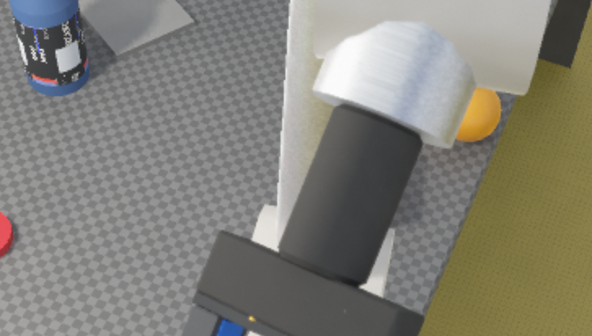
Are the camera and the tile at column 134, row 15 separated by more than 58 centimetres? yes
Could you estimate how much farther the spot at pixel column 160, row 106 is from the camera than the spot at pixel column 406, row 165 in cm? 66.3 centimetres
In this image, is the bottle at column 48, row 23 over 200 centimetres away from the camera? no
